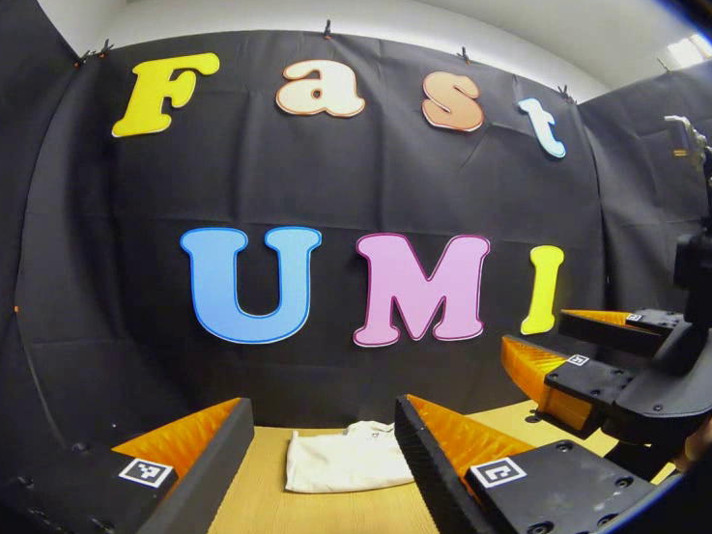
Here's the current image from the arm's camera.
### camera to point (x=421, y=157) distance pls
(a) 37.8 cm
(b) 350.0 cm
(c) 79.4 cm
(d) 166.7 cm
(c) 79.4 cm

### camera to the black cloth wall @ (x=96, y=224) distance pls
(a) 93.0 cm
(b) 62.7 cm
(b) 62.7 cm

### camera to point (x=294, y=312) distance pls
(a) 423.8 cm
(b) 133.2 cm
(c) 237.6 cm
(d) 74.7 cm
(d) 74.7 cm

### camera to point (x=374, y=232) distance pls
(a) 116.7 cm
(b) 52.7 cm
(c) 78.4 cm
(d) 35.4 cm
(c) 78.4 cm

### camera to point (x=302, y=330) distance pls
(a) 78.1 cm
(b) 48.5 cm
(a) 78.1 cm

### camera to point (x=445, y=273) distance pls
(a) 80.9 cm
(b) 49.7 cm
(a) 80.9 cm

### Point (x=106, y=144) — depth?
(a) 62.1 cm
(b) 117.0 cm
(a) 62.1 cm

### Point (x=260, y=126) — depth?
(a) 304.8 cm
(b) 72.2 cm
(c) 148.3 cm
(b) 72.2 cm

